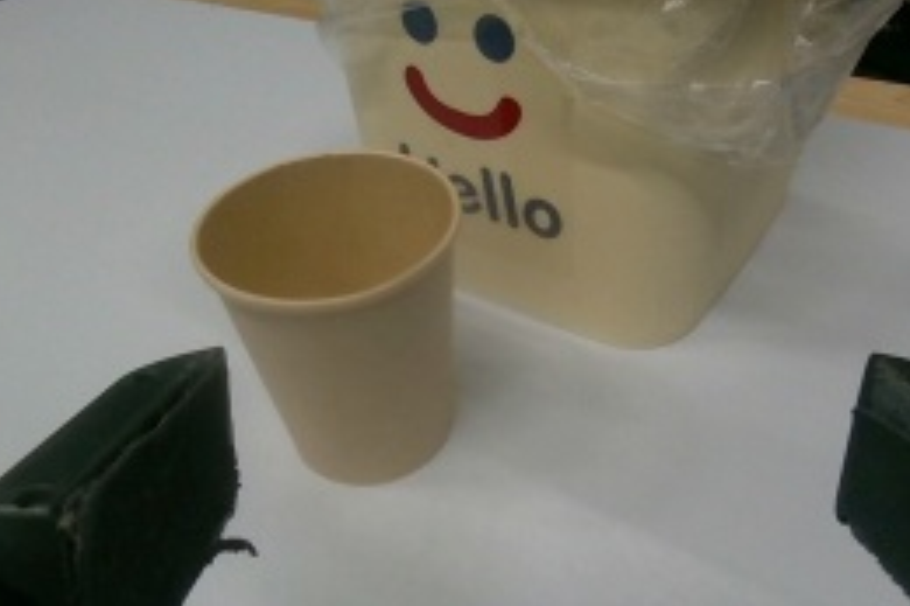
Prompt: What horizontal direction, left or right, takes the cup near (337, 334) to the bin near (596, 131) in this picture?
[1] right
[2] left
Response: [1] right

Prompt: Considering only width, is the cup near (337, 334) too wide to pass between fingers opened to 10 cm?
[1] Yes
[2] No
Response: [2] No

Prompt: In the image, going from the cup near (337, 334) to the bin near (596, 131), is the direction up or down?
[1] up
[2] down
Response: [1] up

